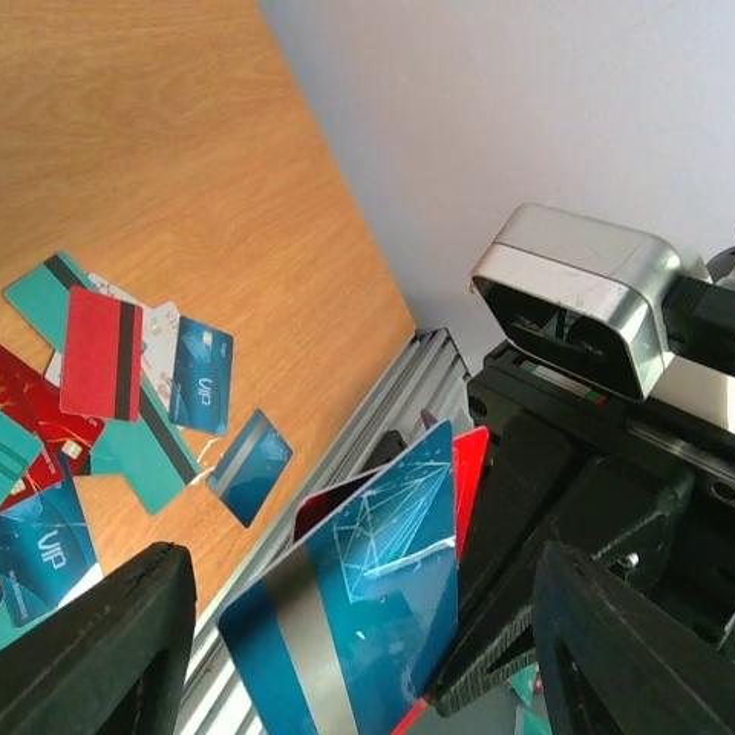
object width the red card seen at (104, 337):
5.0 centimeters.
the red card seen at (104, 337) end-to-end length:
8.3 centimeters.
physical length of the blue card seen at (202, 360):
8.4 centimeters.
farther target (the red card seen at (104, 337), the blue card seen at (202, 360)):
The blue card.
